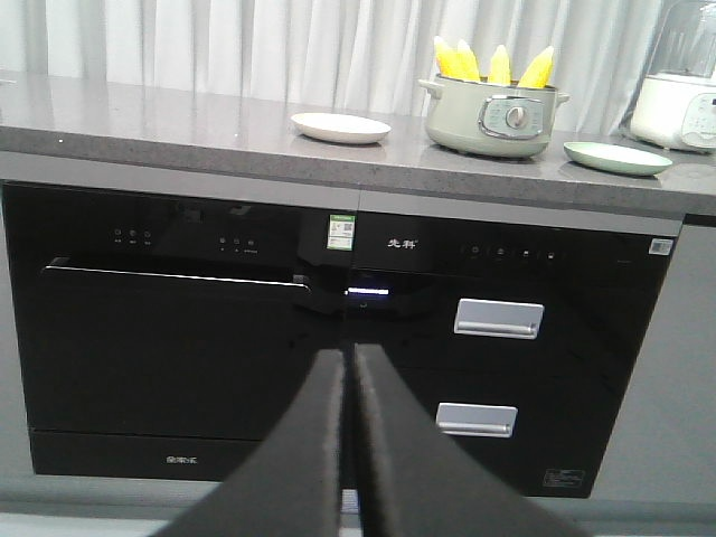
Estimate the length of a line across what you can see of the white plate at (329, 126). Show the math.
Real size ≈ 17.3 cm
Opposite edges: (296, 124), (387, 132)
Apparent size = √((387 − 296)² + (132 − 124)²) = 91 px
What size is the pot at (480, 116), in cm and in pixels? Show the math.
Real size ≈ 22.9 cm
Opposite edges: (429, 111), (551, 124)
Apparent size = √((551 − 429)² + (124 − 111)²) = 123 px
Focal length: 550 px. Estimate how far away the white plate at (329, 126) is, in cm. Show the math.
Depth = focal length × real size ÷ apparent size = 550 × 17.3 ÷ 91 = 104.6 cm
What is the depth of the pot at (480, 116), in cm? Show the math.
Depth = focal length × real size ÷ apparent size = 550 × 22.9 ÷ 123 = 102.4 cm
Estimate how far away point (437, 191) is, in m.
0.959
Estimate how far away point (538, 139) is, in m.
1.042
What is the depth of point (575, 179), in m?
0.975
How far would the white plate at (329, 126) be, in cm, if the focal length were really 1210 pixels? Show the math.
Depth = focal length × real size ÷ apparent size = 1210 × 17.3 ÷ 91 = 230.0 cm
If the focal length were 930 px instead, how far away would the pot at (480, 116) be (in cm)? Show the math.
Depth = focal length × real size ÷ apparent size = 930 × 22.9 ÷ 123 = 173.1 cm
